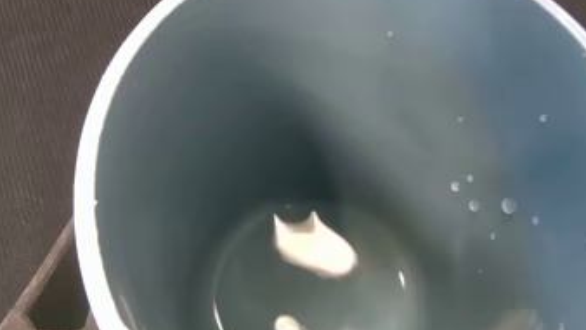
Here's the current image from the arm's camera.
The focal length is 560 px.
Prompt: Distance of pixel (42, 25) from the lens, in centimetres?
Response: 19.6 cm.

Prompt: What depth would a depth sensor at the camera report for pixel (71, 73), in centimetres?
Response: 19.1 cm.

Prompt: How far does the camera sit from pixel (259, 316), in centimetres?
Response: 17.3 cm.

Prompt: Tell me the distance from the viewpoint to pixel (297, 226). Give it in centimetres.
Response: 18.0 cm.

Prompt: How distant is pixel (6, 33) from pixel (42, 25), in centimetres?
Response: 1.3 cm.

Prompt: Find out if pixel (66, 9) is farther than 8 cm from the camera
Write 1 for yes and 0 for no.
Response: 1

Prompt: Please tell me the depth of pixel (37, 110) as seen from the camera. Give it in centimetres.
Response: 18.7 cm.

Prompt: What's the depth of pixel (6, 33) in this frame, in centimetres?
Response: 19.4 cm.

